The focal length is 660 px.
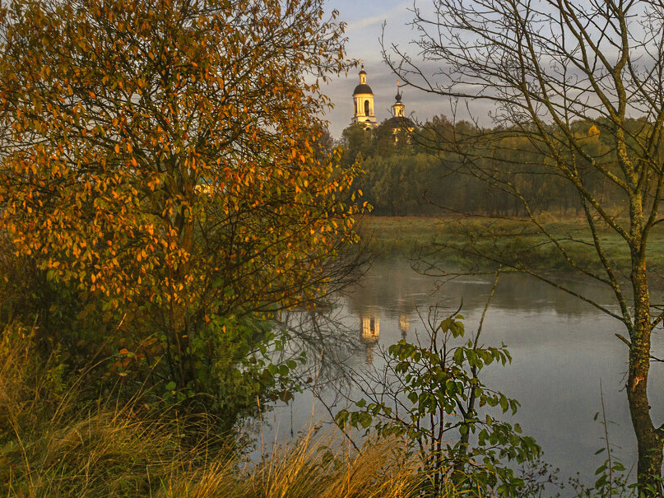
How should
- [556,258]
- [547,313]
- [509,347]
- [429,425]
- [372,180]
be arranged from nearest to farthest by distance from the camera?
[429,425] < [509,347] < [547,313] < [556,258] < [372,180]

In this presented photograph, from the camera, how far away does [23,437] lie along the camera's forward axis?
5.01 meters

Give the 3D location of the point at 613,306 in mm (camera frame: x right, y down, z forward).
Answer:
(7660, 1577, 17306)

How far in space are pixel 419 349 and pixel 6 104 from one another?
12.8 feet

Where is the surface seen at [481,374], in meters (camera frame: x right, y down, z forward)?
(2.49, 2.09, 10.77)

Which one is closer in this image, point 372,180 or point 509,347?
point 509,347

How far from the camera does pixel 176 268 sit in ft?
21.2

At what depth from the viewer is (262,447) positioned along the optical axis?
13.2 feet

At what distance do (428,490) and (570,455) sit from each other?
473 cm

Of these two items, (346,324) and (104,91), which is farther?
(346,324)

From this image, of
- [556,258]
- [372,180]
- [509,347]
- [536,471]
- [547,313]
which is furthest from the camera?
[372,180]

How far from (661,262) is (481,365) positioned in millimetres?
20881

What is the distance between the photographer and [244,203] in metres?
6.41

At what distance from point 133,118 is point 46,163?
83 cm

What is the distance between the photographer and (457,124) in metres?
6.63

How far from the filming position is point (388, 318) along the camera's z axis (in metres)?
16.0

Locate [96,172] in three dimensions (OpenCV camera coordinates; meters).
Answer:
(-2.02, -0.66, 5.86)

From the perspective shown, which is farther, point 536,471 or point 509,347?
point 509,347

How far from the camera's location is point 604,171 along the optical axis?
5.27m

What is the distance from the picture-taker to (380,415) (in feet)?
15.4

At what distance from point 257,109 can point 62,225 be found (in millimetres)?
2035

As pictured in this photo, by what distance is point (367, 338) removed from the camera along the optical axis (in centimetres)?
1368

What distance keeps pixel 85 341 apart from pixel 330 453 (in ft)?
15.4
